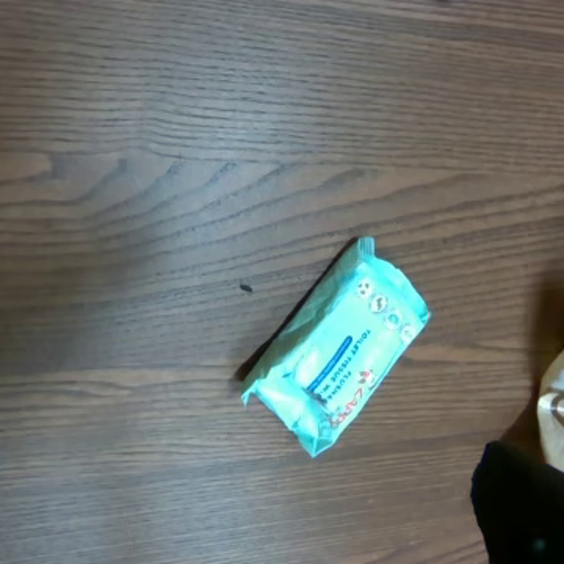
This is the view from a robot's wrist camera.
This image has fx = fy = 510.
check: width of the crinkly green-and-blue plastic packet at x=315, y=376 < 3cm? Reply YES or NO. NO
